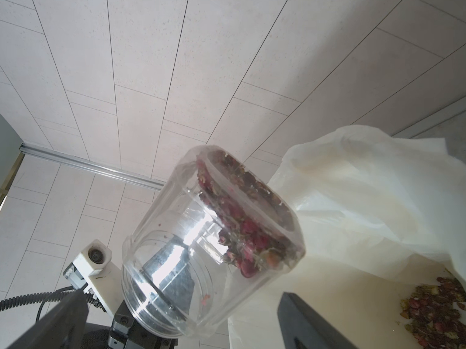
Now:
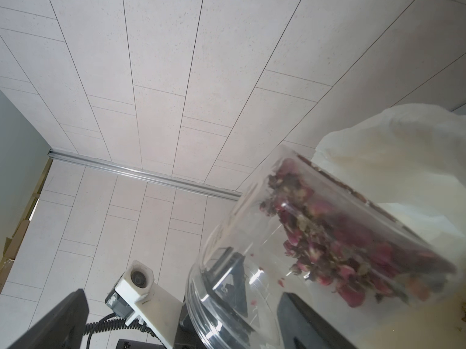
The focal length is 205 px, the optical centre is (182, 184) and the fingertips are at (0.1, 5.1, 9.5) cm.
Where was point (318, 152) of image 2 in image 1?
[284, 161]
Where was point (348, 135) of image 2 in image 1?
[308, 148]
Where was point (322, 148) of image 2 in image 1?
[287, 158]
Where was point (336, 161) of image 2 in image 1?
[299, 170]
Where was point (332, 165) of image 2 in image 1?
[295, 174]
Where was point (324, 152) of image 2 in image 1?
[289, 162]
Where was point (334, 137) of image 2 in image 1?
[297, 149]
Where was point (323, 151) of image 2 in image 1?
[289, 161]
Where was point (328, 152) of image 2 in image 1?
[293, 162]
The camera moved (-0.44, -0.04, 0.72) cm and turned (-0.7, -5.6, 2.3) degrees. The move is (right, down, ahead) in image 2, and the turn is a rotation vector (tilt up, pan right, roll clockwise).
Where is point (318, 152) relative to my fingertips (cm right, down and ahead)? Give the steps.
Same point in image 1: (284, 161)
Lens distortion: small, but non-square pixels can throw off triangulation
Estimated depth ~ 20.2 cm
Right of the camera ~ 13.5 cm
Down from the camera ~ -3.0 cm
From the fingertips = (right, down, depth) - fingertips = (13.5, -3.0, 20.2) - (0.1, 5.1, 9.5) = (13.4, -8.1, 10.7) cm
Would closing now pinch that exact spot? no
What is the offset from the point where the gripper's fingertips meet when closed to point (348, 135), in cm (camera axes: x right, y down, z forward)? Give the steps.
Same point in image 1: (308, 148)
Lens distortion: small
Without the rotation = (308, 148) rotated by (0.7, 5.6, -2.3) degrees = (336, 137)
Shift in x = 336 - 348 = -12 px
Pixels from centre = 336 - 182 = 154 px
Depth = (focal length * move right - pixels from centre * move ahead) / shift = (205 * (-0.44) - 154 * 0.72) / (-12) = (-90.2 - 110.88) / (-12) = -201.08 / (-12) = 16.8 cm
Right of the camera ~ 13.7 cm
Down from the camera ~ -3.8 cm
From the fingertips = (right, down, depth) - fingertips = (13.7, -3.8, 16.8) - (0.1, 5.1, 9.5) = (13.6, -8.9, 7.3) cm
Would closing now pinch that exact spot? no
